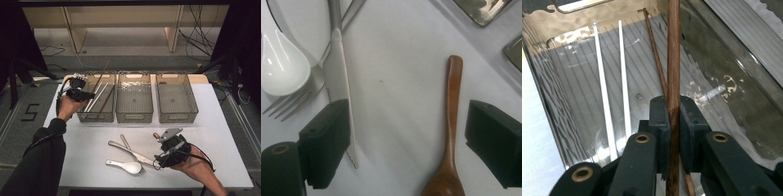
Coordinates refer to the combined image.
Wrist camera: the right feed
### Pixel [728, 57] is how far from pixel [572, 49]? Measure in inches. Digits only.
7

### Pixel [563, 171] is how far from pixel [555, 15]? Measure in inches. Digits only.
7

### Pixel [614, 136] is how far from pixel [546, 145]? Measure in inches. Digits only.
3

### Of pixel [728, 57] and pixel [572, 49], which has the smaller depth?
pixel [728, 57]

